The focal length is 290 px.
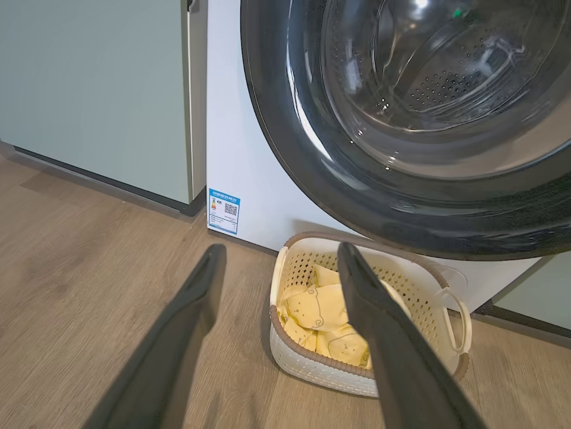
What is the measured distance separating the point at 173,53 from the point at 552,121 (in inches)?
20.42

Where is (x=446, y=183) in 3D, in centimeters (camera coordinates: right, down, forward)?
(22.9, -4.3, 41.4)

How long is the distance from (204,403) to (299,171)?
394mm

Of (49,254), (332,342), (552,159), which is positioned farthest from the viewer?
(49,254)

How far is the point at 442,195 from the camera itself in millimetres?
422

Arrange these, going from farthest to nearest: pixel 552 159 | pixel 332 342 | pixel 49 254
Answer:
pixel 49 254
pixel 332 342
pixel 552 159

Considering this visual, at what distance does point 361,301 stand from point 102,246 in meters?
0.716

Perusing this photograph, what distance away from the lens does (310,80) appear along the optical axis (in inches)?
15.37

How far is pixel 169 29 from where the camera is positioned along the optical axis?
40.1 cm

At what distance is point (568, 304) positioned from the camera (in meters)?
0.530

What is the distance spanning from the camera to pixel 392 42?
36.2 cm

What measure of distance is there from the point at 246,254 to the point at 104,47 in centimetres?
46.9

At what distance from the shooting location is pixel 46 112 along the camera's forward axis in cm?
57.2

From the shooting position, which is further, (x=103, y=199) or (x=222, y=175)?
(x=103, y=199)

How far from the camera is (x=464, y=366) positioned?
1.330 feet

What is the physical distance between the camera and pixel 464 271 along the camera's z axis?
0.546 metres

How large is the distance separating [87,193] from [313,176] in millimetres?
639

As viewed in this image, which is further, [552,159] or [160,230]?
[160,230]

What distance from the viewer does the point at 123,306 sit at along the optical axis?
0.557 metres

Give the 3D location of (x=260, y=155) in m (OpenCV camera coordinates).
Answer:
(-0.044, -0.101, 0.498)

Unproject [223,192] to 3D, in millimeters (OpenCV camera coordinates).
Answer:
(-125, -43, 585)

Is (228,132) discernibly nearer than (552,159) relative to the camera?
No

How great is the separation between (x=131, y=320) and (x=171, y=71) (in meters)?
0.445
